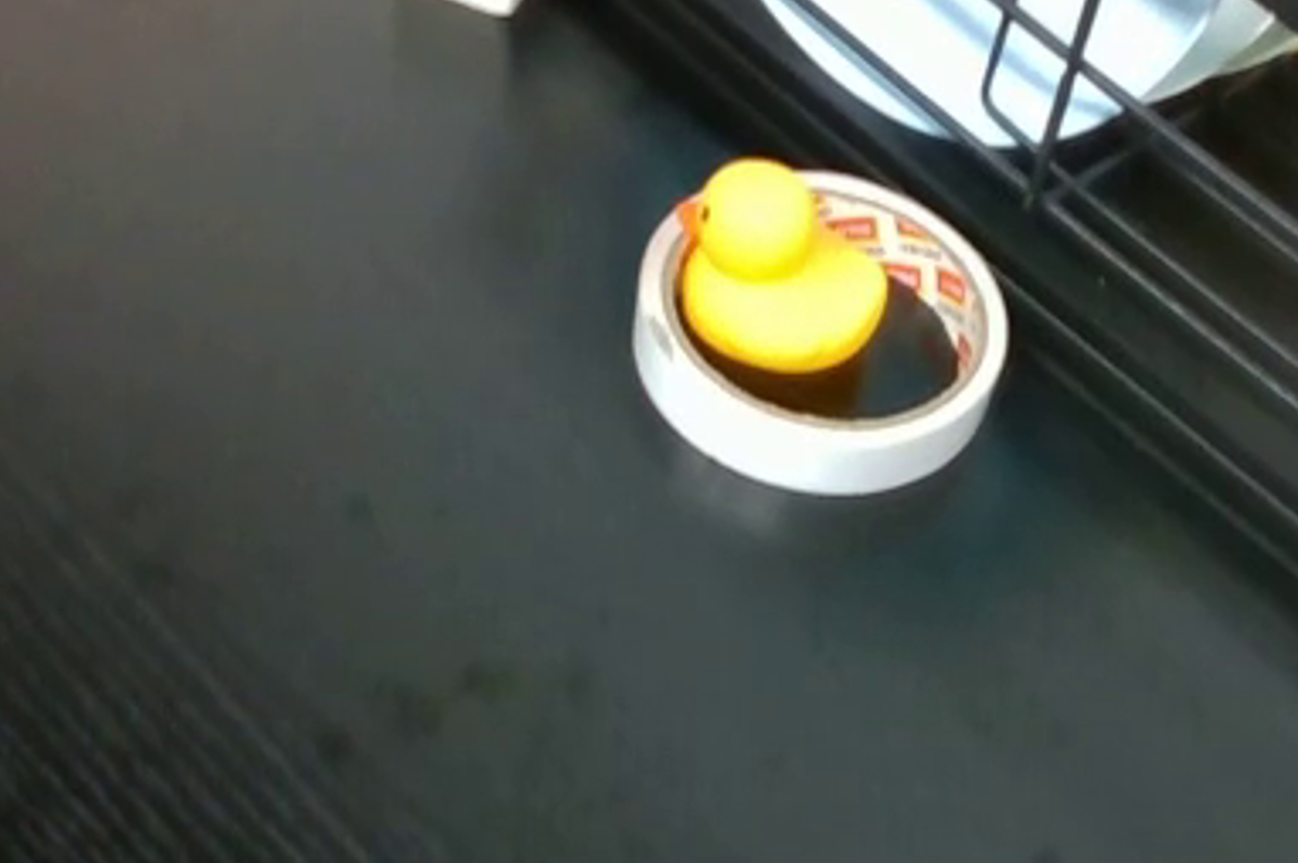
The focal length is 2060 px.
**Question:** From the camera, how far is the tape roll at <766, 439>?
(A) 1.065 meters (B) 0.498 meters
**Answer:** B

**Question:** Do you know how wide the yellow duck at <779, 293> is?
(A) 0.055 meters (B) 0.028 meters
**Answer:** A

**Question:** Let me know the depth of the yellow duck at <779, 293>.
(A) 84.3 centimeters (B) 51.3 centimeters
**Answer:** B

